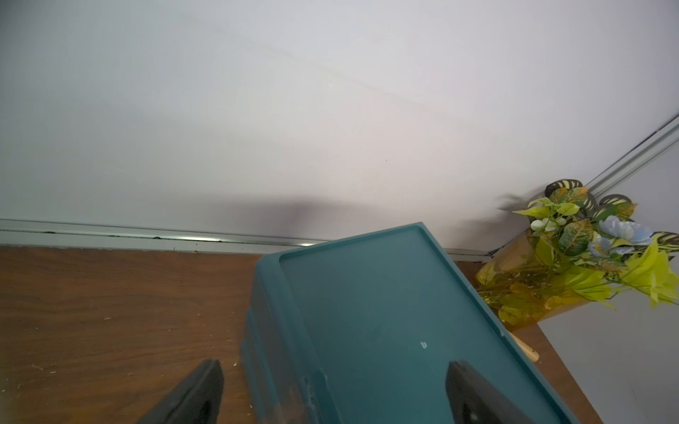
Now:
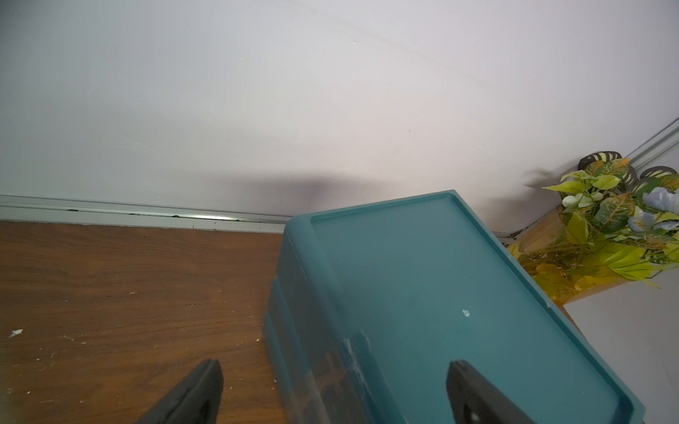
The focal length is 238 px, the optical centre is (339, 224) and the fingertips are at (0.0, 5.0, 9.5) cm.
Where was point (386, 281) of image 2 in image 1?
[348, 317]
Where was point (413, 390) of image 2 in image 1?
[366, 423]
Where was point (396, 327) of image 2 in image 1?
[354, 362]
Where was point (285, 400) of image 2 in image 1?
out of view
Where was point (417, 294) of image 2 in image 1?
[377, 328]
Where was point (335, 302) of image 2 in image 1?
[298, 342]
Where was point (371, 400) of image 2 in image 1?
out of view
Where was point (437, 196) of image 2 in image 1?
[405, 229]
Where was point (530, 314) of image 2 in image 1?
[485, 343]
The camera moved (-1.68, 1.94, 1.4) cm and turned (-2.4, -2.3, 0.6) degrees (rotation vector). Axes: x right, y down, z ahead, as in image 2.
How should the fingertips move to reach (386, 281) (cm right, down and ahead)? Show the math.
Match in image 1: (348, 317)
Lens distortion: small
Without the rotation = (348, 317) rotated by (2.4, 2.3, -0.6) degrees = (358, 306)
Parallax in x = 358 - 386 = -28 px
Pixels from centre = 358 - 339 = 19 px
Depth = (focal length · move right - pixels from centre · move ahead) / parallax = (238 · (-1.68) - 19 · 1.4) / (-28) = (-399.84 - 26.6) / (-28) = -426.44 / (-28) = 15.2 cm
Right of the camera ≈ 3.0 cm
Down from the camera ≈ 3.4 cm
Offset = (right, down, depth) - fingertips = (3.0, 3.4, 15.2) - (0.0, 5.0, 9.5) = (3.0, -1.6, 5.7) cm
Between the fingers? no
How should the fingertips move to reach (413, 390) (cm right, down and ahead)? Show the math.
Match in image 1: (366, 423)
Lens distortion: small
Without the rotation = (366, 423) rotated by (2.4, 2.3, -0.6) degrees = (377, 407)
Parallax in x = 377 - 413 = -36 px
Pixels from centre = 377 - 339 = 38 px
Depth = (focal length · move right - pixels from centre · move ahead) / parallax = (238 · (-1.68) - 38 · 1.4) / (-36) = (-399.84 - 53.2) / (-36) = -453.04 / (-36) = 12.6 cm
Right of the camera ≈ 3.9 cm
Down from the camera ≈ 8.2 cm
Offset = (right, down, depth) - fingertips = (3.9, 8.2, 12.6) - (0.0, 5.0, 9.5) = (3.9, 3.2, 3.1) cm
Between the fingers? no
